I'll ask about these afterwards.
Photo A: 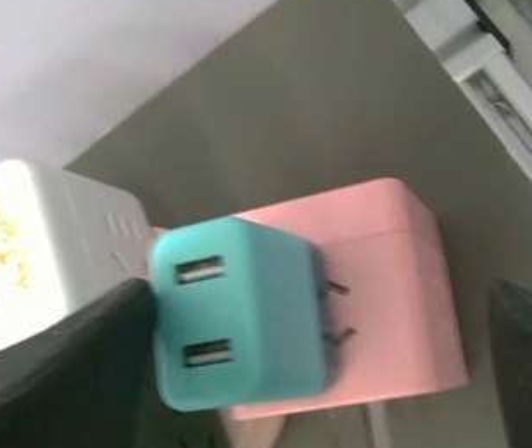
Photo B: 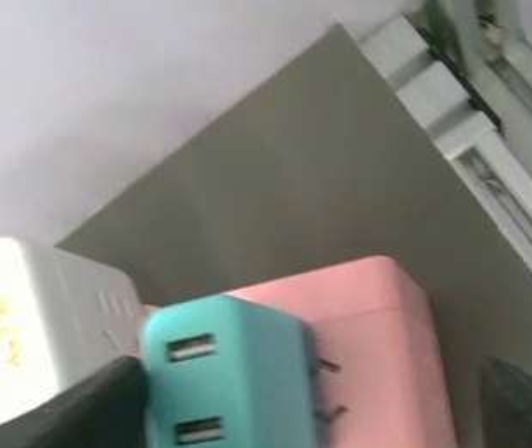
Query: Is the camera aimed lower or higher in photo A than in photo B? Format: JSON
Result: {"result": "lower"}
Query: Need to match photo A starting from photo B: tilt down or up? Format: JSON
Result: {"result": "down"}
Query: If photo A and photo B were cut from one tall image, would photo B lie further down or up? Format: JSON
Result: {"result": "up"}
